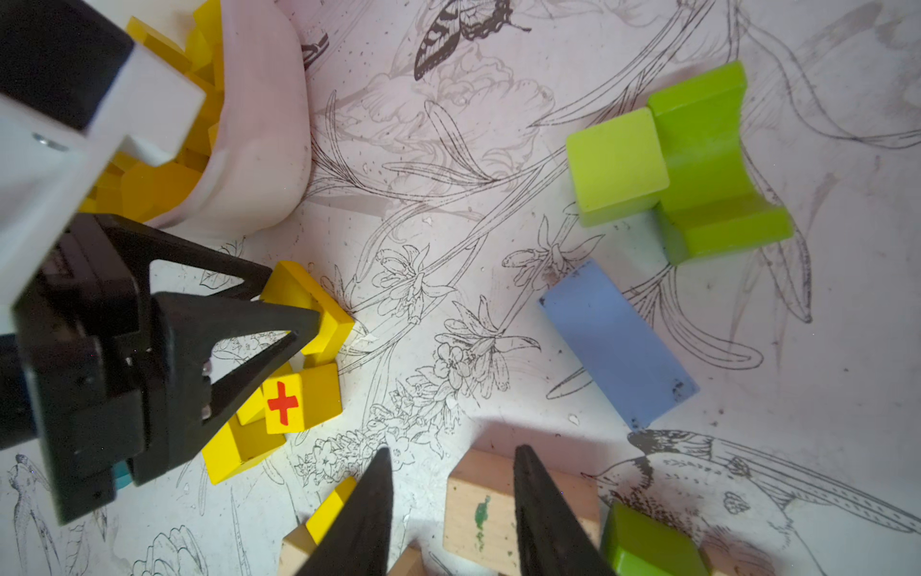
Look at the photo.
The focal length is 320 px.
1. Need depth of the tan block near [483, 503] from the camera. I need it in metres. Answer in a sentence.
The tan block near [483, 503] sits 0.132 m from the camera.
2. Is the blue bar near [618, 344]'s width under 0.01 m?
No
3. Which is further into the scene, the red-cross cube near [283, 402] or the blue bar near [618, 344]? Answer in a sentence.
Of the red-cross cube near [283, 402] and the blue bar near [618, 344], the one farther from the camera is the red-cross cube.
